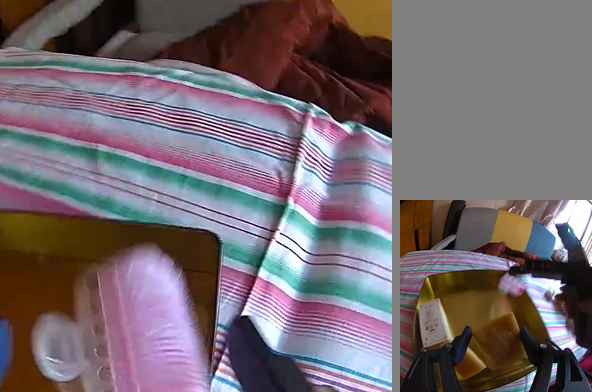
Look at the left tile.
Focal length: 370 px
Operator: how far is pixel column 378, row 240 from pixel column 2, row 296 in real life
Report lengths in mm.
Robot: Roughly 281 millimeters.
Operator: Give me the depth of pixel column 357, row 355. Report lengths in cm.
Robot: I'd estimate 20 centimeters.
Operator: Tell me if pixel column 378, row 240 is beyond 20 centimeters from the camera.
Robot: Yep.
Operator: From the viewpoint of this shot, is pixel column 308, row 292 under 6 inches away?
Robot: Nope.
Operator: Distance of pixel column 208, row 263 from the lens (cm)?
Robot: That's 21 centimeters.
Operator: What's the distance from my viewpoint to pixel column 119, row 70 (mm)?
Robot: Looks like 403 millimeters.
